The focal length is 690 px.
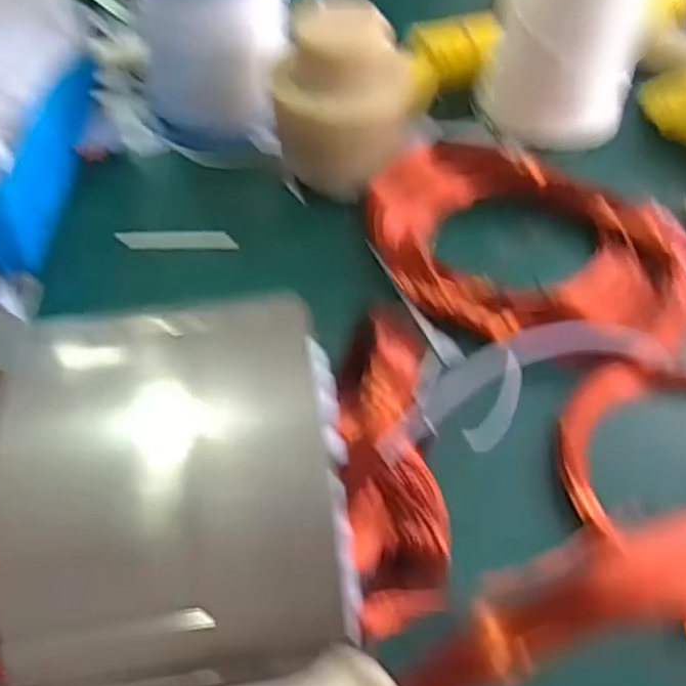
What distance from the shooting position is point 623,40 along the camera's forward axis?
1.858ft

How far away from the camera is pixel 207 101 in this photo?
0.626 metres

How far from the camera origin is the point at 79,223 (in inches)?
21.71

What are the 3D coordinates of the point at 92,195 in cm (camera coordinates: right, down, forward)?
(-21.1, -12.5, 57.9)

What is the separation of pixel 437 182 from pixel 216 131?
0.736 ft

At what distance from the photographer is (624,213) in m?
0.538

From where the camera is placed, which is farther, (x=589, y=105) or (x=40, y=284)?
(x=589, y=105)

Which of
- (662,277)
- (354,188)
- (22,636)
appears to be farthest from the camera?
(354,188)

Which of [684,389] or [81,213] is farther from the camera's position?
[81,213]

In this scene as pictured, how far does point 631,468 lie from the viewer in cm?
48.7

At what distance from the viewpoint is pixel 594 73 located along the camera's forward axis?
58.4 cm

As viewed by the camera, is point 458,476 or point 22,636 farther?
point 458,476

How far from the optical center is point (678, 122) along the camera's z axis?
0.634 metres

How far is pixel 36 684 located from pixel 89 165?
1.604 feet

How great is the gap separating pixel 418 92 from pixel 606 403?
336 mm

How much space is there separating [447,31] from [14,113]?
0.391m

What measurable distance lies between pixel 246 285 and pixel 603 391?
0.295 meters

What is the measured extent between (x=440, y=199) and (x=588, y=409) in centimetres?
19.0

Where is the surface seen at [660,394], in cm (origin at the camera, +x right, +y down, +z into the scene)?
(21.7, 3.5, 47.8)

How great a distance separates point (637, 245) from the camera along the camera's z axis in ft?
1.716

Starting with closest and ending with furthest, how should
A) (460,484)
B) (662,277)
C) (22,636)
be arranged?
(22,636) < (460,484) < (662,277)

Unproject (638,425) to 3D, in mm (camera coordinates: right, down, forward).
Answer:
(205, 57, 484)

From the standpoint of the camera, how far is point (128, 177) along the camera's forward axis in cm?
59.8
